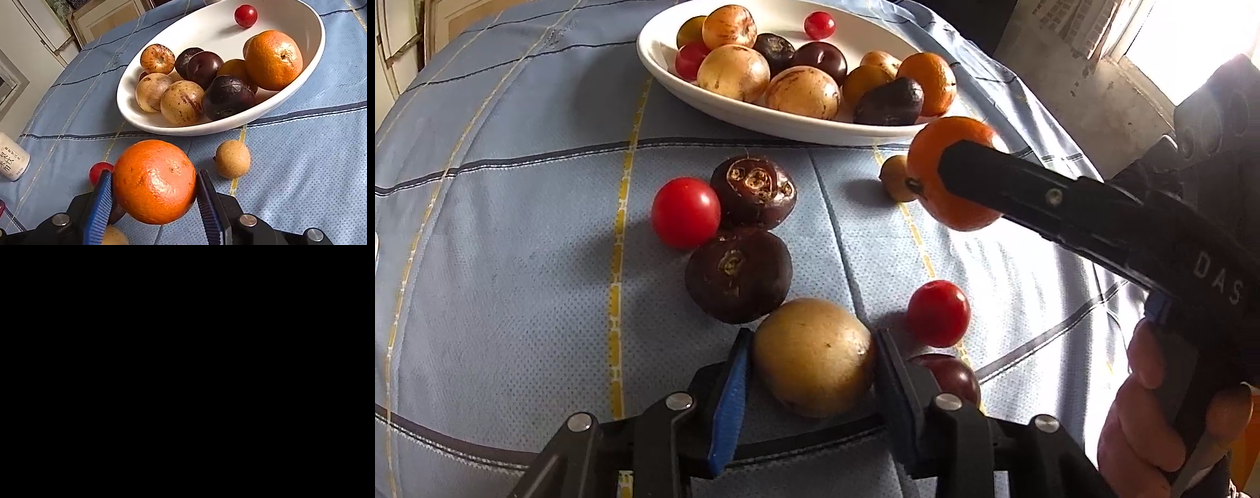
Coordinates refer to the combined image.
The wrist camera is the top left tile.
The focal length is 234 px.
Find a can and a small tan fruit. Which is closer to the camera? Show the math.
Can: at (5, 158), depth ≈ 34.4 cm
Small tan fruit: at (232, 160), depth ≈ 15.6 cm
Comparison: 15.6 < 34.4
Closer to the camera: small tan fruit
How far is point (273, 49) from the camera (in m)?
0.149
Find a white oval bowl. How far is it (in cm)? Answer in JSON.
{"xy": [128, 105], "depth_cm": 26.6}
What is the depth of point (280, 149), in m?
0.162
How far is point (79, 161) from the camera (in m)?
0.298
